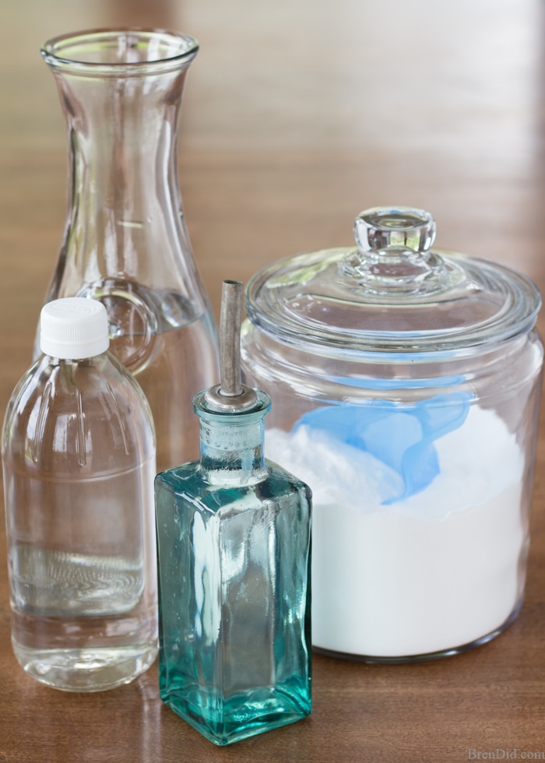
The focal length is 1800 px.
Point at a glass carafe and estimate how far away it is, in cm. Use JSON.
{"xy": [135, 219], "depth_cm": 85.6}
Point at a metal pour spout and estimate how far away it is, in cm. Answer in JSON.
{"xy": [230, 356], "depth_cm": 74.8}
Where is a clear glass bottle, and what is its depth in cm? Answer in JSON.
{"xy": [233, 577], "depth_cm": 76.5}
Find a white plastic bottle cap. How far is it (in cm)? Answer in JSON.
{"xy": [74, 328], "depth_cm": 75.9}
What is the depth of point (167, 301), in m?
0.876
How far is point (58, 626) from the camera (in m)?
0.824
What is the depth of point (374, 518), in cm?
80.7
